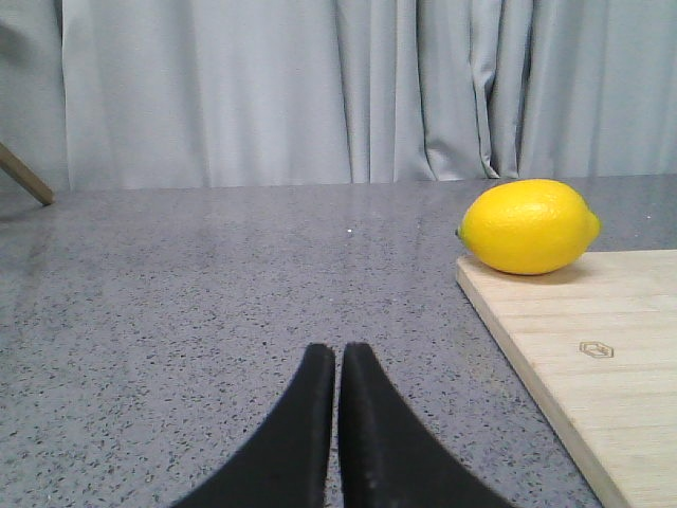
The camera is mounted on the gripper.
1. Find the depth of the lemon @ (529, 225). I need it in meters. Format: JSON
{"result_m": 0.343}
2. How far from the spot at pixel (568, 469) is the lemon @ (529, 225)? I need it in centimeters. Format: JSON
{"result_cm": 15.9}
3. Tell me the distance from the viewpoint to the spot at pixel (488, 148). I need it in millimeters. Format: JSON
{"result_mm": 710}
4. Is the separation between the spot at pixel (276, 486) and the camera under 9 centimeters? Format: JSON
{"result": true}
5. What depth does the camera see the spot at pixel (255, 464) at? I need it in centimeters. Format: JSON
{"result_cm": 7.0}
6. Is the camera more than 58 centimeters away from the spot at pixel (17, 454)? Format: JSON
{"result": false}
